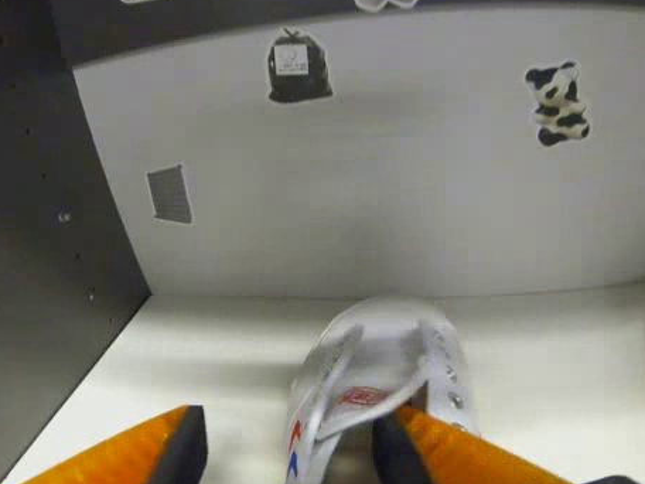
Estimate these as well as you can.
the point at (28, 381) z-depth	21.3 centimetres.
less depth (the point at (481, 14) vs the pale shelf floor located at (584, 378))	The point at (481, 14).
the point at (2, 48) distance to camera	18.1 centimetres.
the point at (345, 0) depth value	19.9 centimetres.
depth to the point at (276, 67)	22.7 centimetres.
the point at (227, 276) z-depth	32.6 centimetres.
